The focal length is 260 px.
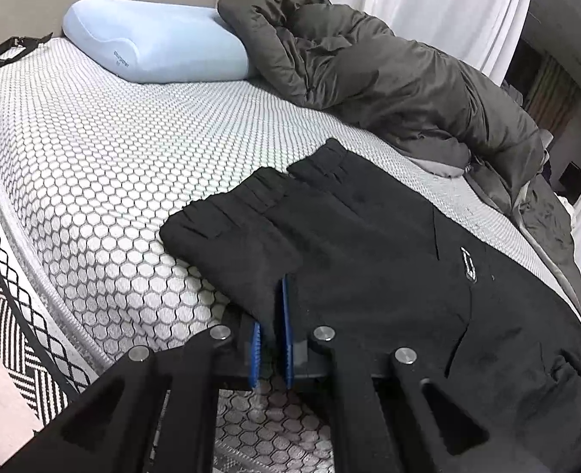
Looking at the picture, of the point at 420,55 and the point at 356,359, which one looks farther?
the point at 420,55

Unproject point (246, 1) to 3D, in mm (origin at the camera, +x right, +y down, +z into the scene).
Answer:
(-97, -557, 443)

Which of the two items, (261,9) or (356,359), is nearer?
(356,359)

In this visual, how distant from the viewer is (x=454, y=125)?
23.58 inches

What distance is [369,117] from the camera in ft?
1.84

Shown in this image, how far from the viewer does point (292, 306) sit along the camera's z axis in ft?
0.33

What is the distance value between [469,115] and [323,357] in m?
0.84

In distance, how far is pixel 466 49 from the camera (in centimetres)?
124.0

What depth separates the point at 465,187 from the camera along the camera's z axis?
0.67 meters

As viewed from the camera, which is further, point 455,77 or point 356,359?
point 455,77

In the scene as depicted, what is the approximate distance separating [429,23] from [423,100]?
5.095ft

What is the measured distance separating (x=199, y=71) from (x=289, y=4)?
1.211ft

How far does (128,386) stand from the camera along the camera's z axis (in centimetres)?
5.3

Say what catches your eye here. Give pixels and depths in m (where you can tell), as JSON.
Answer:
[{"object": "pale blue pillow", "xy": [158, 45], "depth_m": 0.314}, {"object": "bed", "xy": [119, 183]}, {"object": "dark grey padded jacket", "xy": [372, 71], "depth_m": 0.496}]

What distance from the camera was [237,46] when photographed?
470 millimetres

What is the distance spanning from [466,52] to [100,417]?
226.7 centimetres

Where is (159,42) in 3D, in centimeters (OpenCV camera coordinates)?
(-21.6, -32.2, 31.5)

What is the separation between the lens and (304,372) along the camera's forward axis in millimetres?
71
